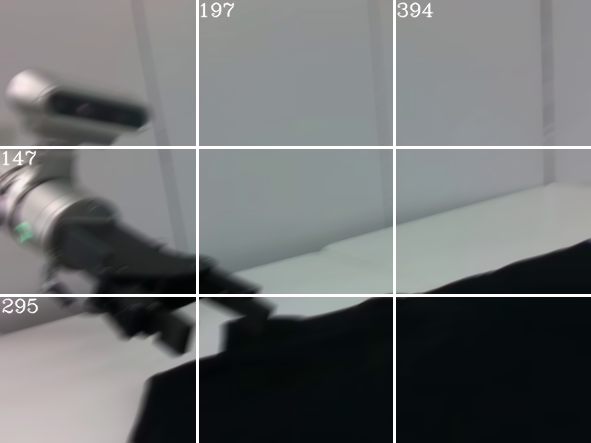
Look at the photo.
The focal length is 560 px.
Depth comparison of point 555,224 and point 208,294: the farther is point 555,224.
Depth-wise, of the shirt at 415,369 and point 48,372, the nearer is the shirt at 415,369.
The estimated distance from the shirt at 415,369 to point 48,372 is 378 millimetres.
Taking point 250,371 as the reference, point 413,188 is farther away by 554 millimetres.
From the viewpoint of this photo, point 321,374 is 500 millimetres away.
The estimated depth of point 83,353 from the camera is 627 millimetres.
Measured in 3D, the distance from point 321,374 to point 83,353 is 290 millimetres.
